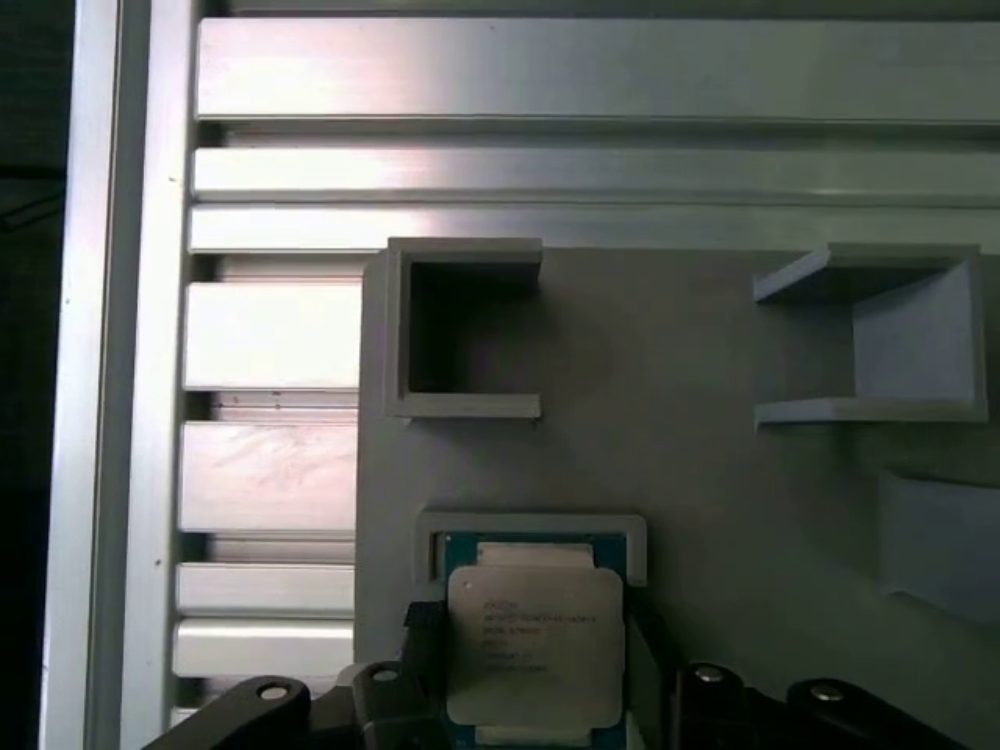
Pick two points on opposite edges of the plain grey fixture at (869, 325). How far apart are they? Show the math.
Physical size ≈ 3.8 cm
Opposite edges: (868, 245), (871, 420)
Size in pixels = √((871 - 868)² + (420 - 245)²) = 175 px
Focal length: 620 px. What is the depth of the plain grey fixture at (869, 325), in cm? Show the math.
Distance = focal length · physical size / size in pixels = 620 · 3.8 / 175 = 13.5 cm
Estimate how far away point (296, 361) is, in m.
0.176
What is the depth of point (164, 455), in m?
0.175
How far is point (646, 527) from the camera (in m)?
0.154
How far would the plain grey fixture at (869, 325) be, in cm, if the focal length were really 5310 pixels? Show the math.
Distance = focal length · physical size / size in pixels = 5310 · 3.8 / 175 = 115.3 cm
